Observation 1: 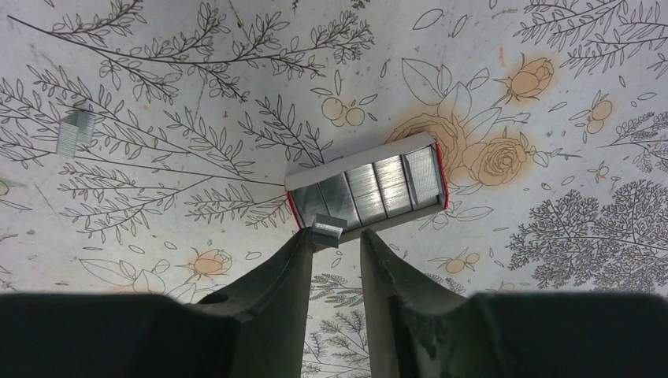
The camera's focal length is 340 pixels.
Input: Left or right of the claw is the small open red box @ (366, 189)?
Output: right
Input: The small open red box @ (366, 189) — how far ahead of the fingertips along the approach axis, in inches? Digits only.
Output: 0.8
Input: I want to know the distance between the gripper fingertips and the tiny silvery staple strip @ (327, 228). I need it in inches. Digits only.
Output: 0.2
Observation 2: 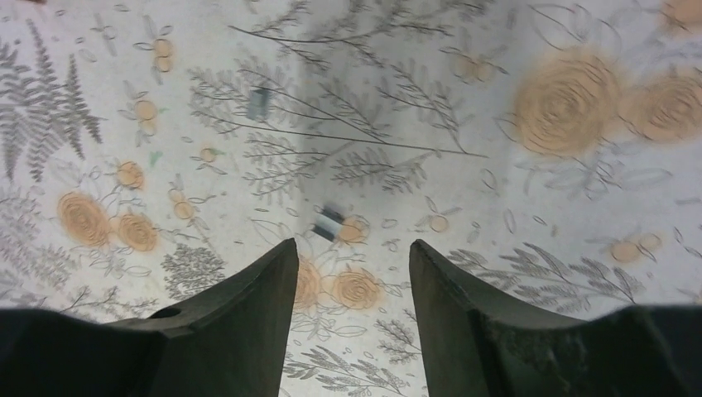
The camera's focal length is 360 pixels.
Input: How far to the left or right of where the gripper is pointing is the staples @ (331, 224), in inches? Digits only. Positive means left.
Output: +0.5
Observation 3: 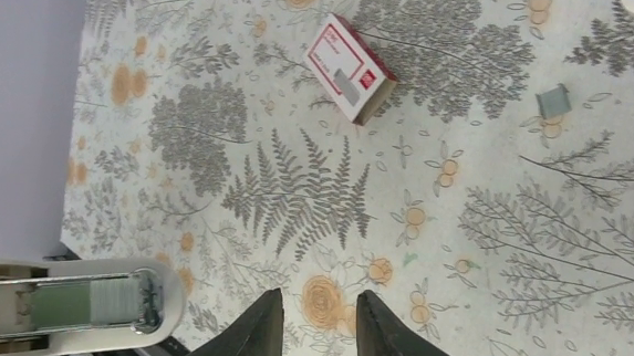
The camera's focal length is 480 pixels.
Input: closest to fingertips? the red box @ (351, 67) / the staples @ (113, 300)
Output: staples
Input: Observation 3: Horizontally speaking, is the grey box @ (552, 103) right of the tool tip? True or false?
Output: true
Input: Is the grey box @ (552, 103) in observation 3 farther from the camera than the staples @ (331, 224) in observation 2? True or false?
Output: true
